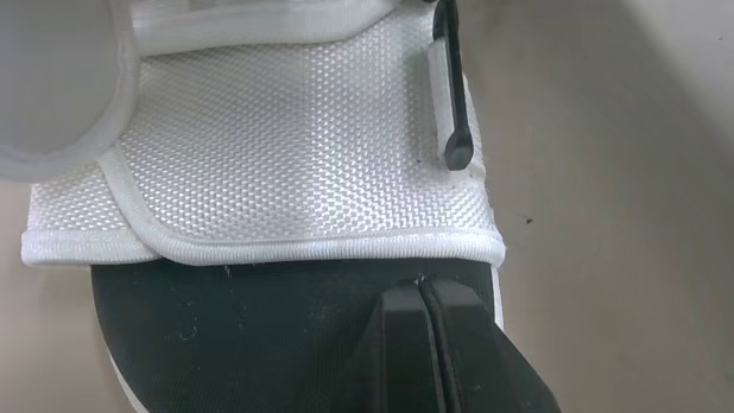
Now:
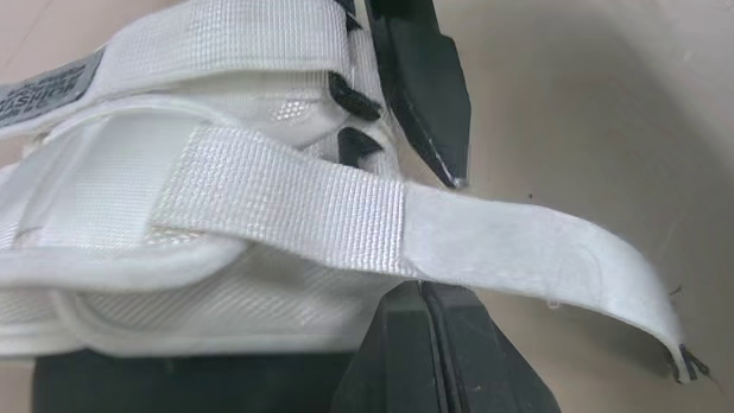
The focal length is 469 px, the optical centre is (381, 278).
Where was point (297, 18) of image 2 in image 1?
out of view
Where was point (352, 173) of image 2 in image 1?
moved
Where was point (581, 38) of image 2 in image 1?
out of view
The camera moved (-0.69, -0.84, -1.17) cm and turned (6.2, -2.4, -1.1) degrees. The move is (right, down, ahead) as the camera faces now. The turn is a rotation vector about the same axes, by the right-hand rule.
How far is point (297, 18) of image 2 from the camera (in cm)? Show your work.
Match in image 1: out of view, so can't triangulate
Depth ≈ 11.3 cm
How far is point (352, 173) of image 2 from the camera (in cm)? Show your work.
Match in image 1: it moved, so can't triangulate
Depth ≈ 9.4 cm
